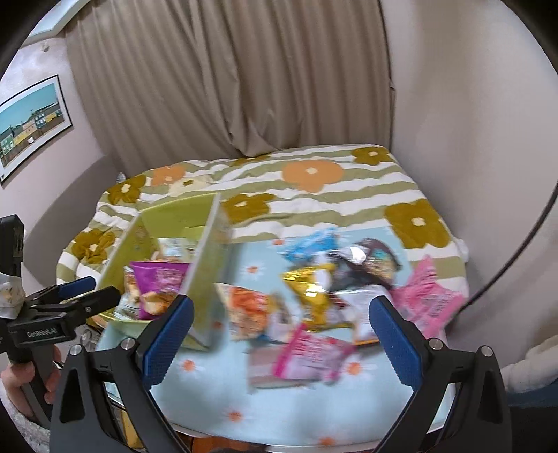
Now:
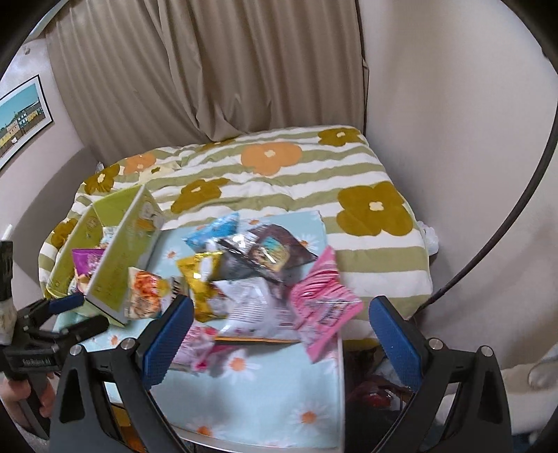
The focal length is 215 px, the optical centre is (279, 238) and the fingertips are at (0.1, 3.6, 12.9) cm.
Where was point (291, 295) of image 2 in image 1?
[403, 297]
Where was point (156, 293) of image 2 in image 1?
[265, 310]
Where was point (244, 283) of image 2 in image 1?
[368, 290]
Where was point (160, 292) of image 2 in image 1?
[269, 308]
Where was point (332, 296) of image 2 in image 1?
[438, 294]
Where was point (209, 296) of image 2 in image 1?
[326, 307]
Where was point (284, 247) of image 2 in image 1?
[390, 257]
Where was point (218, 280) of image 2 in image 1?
[338, 290]
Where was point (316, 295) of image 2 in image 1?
[427, 294]
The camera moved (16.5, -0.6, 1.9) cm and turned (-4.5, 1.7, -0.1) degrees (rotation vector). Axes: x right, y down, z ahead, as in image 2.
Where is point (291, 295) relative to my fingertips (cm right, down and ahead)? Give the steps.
Same point in image 1: (403, 297)
Lens distortion: too large to triangulate
Estimated depth ≈ 27.7 cm
Right of the camera ≈ 1.6 cm
Down from the camera ≈ 7.5 cm
From the fingertips = (right, down, depth) - fingertips = (1.6, 7.5, 27.7) - (0.1, 3.6, 12.9) = (1.5, 3.9, 14.8) cm
Between the fingers? no
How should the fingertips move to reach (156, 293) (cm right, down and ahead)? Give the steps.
Same point in image 1: (265, 310)
Lens distortion: too large to triangulate
Estimated depth ≈ 29.5 cm
Right of the camera ≈ -19.7 cm
Down from the camera ≈ 8.9 cm
From the fingertips = (right, down, depth) - fingertips = (-19.7, 8.9, 29.5) - (0.1, 3.6, 12.9) = (-19.8, 5.3, 16.6) cm
Between the fingers? no
